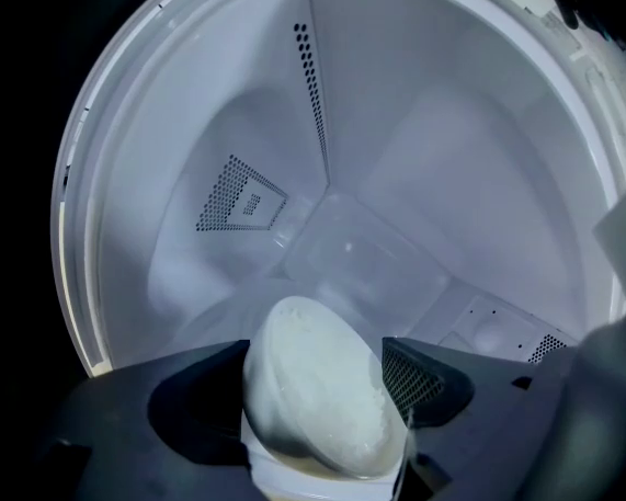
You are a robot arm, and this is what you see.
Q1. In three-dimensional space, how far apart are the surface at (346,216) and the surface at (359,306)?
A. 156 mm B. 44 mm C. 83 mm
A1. A

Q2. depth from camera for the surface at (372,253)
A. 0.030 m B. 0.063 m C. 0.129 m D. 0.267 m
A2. D

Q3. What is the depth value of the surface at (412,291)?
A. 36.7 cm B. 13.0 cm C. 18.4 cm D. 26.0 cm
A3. D

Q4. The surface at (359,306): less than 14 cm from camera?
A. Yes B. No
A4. B

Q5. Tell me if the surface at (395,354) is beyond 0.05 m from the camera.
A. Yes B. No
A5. A

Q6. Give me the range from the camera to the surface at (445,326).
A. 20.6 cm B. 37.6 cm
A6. A

